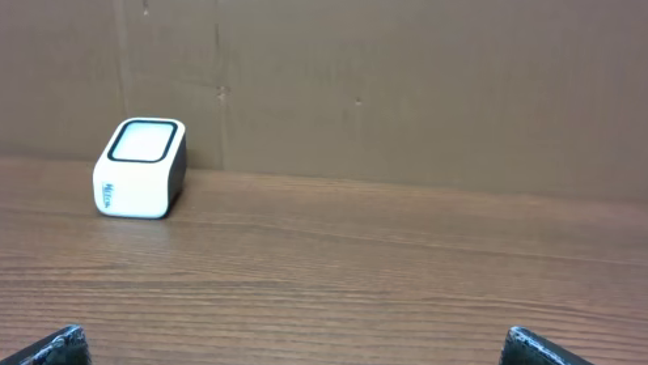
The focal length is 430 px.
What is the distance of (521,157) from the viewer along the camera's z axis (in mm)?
617

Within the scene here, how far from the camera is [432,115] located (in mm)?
598

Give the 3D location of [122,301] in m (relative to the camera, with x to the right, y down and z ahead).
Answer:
(-0.178, 0.105, 0.359)

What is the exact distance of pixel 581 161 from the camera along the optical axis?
616mm

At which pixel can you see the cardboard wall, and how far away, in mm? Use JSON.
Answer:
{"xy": [427, 66], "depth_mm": 573}

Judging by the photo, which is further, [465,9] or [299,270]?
[465,9]

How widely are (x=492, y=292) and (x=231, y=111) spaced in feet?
1.343

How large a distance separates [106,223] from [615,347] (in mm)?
515

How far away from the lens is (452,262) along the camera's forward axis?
1.502 ft

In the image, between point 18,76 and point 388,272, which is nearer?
point 388,272

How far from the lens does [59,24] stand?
57.0 centimetres

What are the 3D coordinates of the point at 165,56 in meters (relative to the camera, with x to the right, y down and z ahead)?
(-0.222, -0.176, 0.582)

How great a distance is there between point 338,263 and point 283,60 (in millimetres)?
293

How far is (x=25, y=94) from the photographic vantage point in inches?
24.13

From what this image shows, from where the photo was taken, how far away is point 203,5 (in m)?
0.554

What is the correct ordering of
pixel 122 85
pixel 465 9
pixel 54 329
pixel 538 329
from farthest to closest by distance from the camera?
pixel 122 85, pixel 465 9, pixel 538 329, pixel 54 329

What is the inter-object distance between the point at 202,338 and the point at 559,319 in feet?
1.018

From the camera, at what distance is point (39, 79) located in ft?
1.978
